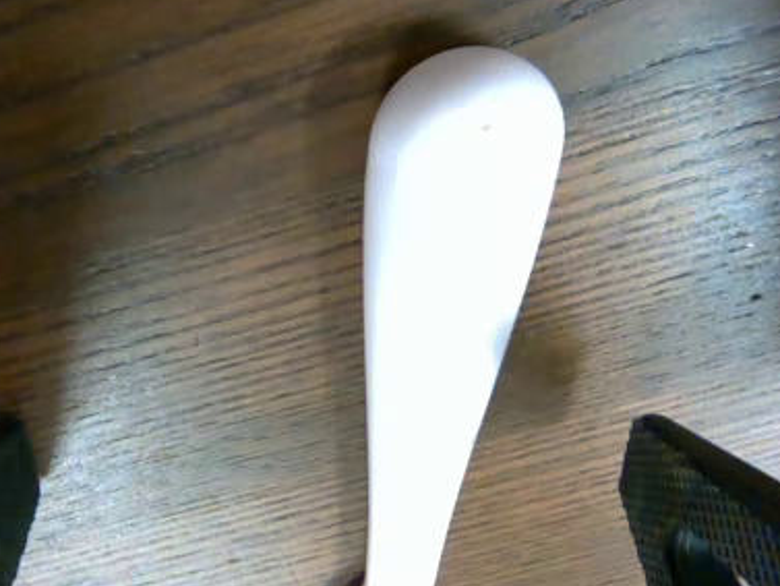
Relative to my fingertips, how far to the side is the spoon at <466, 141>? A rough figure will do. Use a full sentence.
The horizontal offset in the image from the tool tip to the spoon at <466, 141> is 15 mm right.
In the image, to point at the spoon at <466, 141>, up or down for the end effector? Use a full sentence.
In my own camera frame, to point at the spoon at <466, 141> I have to go up.
